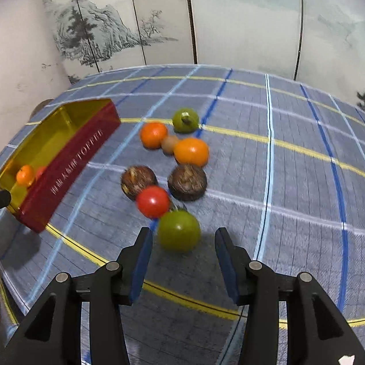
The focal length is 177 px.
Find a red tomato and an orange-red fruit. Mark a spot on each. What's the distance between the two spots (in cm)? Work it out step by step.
Red tomato: at (153, 201), depth ~ 15.6 cm
Orange-red fruit: at (154, 134), depth ~ 21.5 cm
Gap across the image ~ 8.0 cm
Depth gap = 21.5 - 15.6 = 5.9 cm
Distance = sqrt(gap across the image**2 + depth gap**2) = sqrt(8.0**2 + 5.9**2) = 9.9 cm
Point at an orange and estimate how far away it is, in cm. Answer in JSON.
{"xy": [191, 151], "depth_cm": 18.7}
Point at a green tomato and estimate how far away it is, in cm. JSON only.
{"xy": [179, 230], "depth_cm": 9.4}
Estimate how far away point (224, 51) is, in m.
0.63
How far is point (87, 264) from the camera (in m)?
0.15
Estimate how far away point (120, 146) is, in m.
0.25
